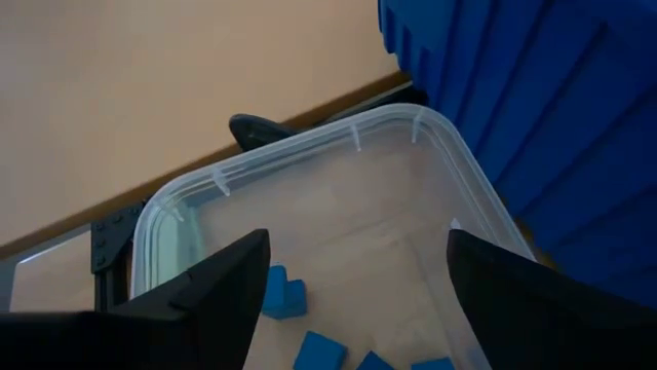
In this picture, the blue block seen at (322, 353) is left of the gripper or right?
left

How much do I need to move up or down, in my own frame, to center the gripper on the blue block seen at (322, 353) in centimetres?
down 15.0 centimeters

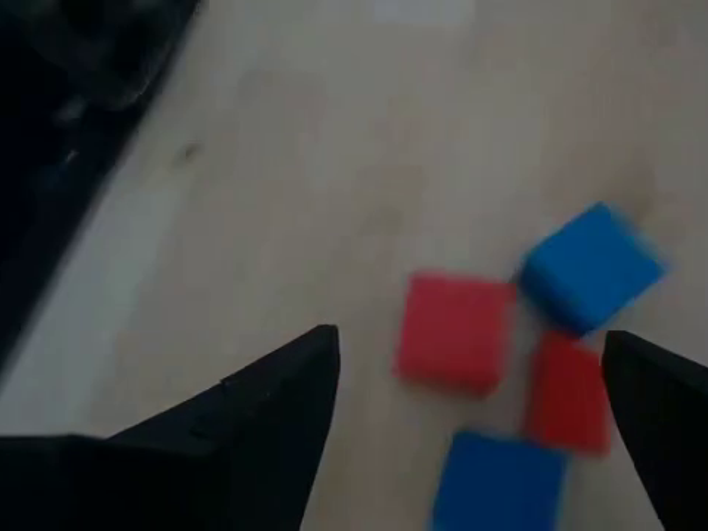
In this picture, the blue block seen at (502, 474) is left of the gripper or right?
right

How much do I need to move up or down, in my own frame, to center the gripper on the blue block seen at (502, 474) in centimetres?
down 4.6 centimeters

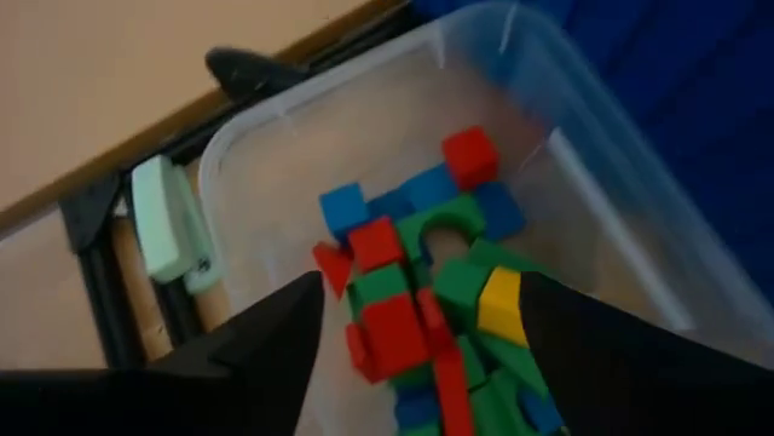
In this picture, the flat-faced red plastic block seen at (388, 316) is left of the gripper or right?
left

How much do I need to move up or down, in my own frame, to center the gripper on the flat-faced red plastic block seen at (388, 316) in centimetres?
down 8.0 centimeters

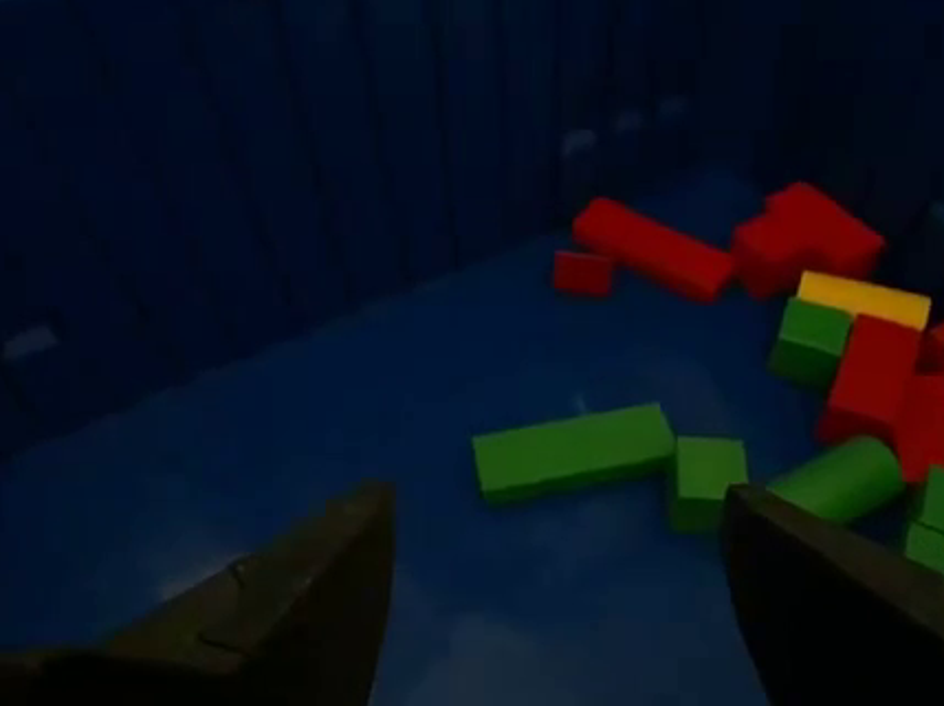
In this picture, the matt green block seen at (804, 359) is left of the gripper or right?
right

